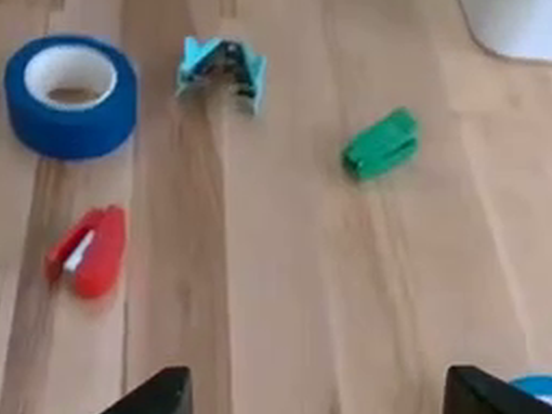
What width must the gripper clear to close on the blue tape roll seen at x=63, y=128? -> 5.9 centimetres
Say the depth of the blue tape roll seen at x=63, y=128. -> 31.8 centimetres
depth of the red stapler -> 28.7 centimetres
